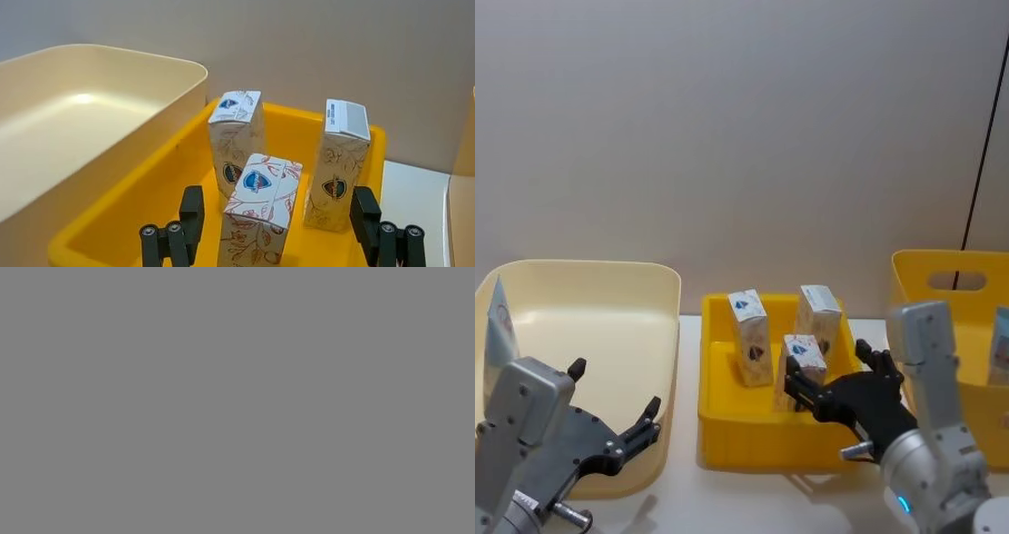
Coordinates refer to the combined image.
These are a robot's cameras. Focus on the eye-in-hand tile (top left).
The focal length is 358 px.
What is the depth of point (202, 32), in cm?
44.5
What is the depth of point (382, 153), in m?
0.304
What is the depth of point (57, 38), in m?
0.540
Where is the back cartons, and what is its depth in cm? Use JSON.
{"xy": [338, 163], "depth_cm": 27.8}
